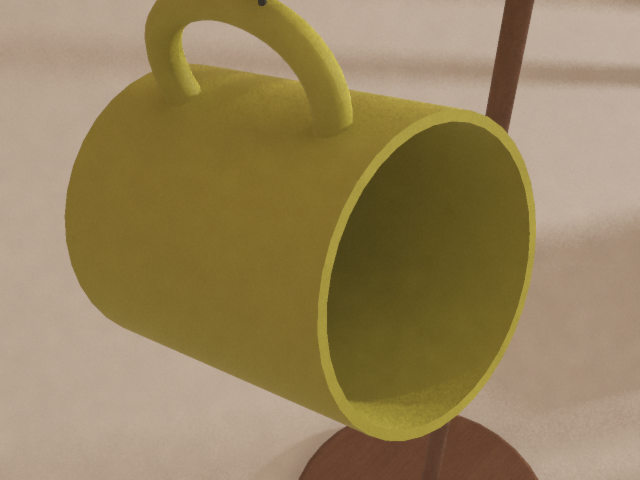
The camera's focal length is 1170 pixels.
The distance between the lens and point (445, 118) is 284 mm.
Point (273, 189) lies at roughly 280 mm from the camera.
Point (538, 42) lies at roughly 981 mm from the camera.
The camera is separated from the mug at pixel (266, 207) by 280 mm.
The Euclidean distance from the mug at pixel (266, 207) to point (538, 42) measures 745 mm.
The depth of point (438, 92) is 941 mm.
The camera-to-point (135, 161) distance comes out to 316 mm.
